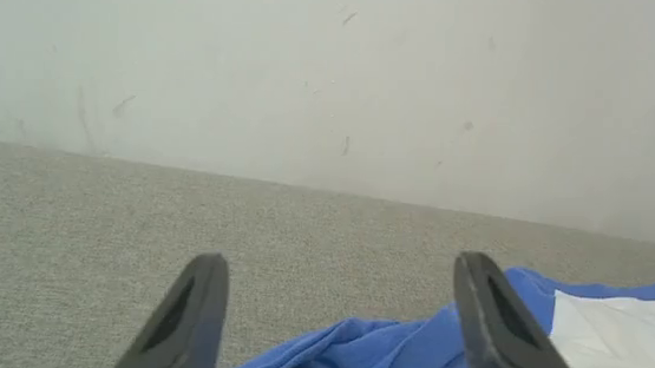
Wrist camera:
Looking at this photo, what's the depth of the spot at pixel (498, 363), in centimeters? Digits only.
7.8
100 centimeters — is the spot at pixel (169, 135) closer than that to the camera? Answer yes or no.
Yes
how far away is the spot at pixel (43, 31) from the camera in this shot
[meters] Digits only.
0.537
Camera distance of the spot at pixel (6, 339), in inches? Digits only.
10.3
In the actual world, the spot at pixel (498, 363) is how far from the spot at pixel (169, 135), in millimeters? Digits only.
556
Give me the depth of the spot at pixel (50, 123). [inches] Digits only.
22.8
